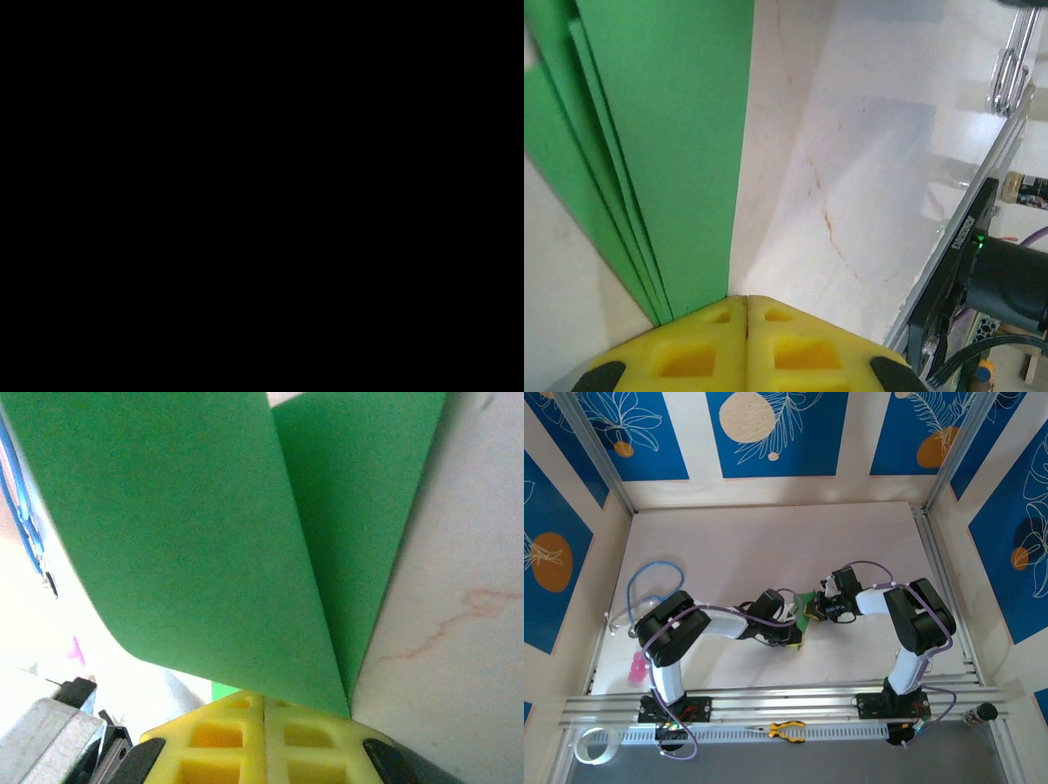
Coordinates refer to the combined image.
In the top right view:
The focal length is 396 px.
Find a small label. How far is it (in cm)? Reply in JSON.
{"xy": [1033, 190], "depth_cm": 45.2}
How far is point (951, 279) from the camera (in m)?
0.301
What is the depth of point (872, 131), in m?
0.135
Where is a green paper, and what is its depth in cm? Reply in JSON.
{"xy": [671, 81], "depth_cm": 6.4}
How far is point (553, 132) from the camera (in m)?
0.052
